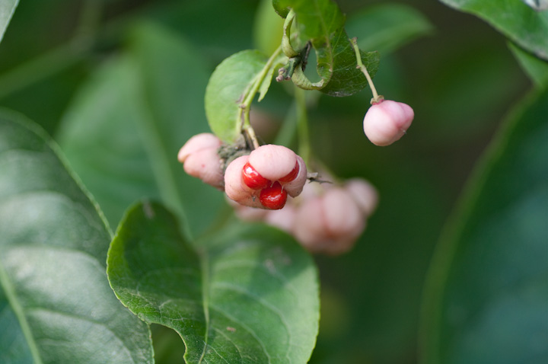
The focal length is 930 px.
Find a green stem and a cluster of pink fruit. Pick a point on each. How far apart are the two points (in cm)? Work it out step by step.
Green stem: pixel (252, 95), depth ≈ 12.4 cm
Cluster of pink fruit: pixel (288, 177), depth ≈ 11.9 cm
Gap in the image plane ≈ 1.2 cm
Depth gap = 12.4 − 11.9 = 0.5 cm
Distance = √(gap in the image plane² + depth gap²) = √(1.2² + 0.5²) = 1.3 cm
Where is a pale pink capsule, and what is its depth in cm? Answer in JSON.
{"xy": [329, 222], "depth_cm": 15.6}
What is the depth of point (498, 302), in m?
0.156
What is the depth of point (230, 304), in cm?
13.6
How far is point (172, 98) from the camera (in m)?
0.189
